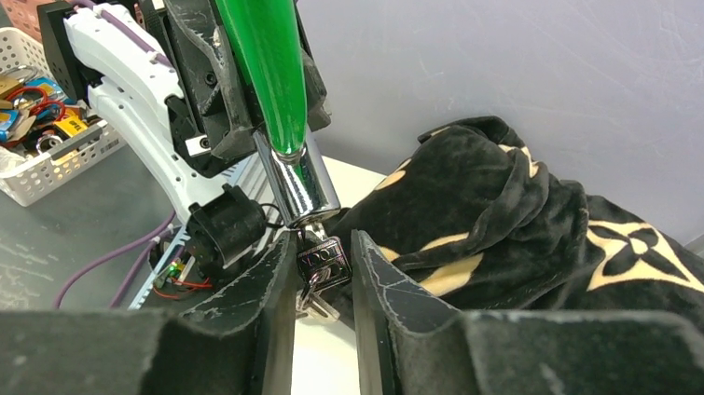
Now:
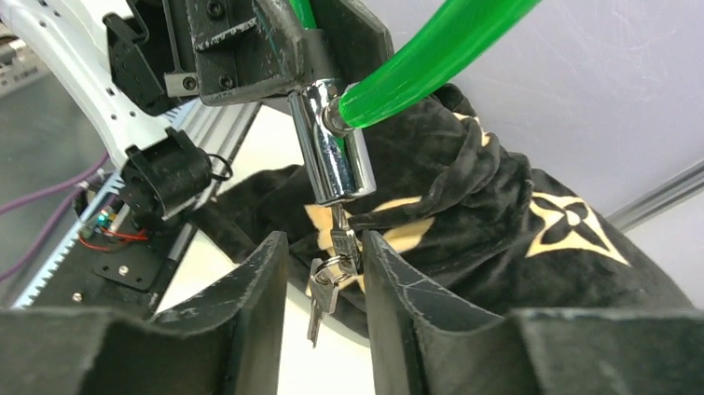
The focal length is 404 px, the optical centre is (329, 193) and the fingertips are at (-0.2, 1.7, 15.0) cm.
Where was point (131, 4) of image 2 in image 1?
[182, 85]
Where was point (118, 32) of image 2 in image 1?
[176, 110]
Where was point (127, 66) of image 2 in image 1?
[184, 138]
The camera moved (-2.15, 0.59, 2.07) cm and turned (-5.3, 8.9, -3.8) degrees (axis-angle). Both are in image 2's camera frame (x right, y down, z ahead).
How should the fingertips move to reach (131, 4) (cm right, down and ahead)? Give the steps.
In image 1: (182, 85)
Lens distortion: small, but the point shifts too little to triangulate reliably
Estimated depth ~ 26.9 cm
Right of the camera ~ -13.3 cm
Down from the camera ~ -12.7 cm
From the fingertips = (right, down, depth) - fingertips = (-13.3, -12.7, 26.9) - (-0.2, 1.7, 15.0) = (-13.1, -14.4, 11.9) cm
Would the fingertips close on that exact spot? no
